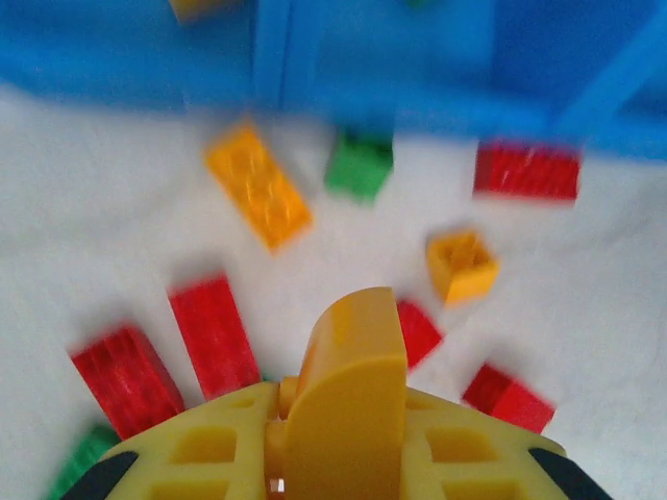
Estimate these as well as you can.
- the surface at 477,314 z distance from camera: 10.7 inches
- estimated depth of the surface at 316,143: 9.5 inches
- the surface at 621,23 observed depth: 6.8 inches
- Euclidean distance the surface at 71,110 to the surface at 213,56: 3.2 inches
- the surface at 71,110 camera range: 8.5 inches
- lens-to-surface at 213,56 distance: 8.9 inches
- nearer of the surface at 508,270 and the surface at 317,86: the surface at 317,86
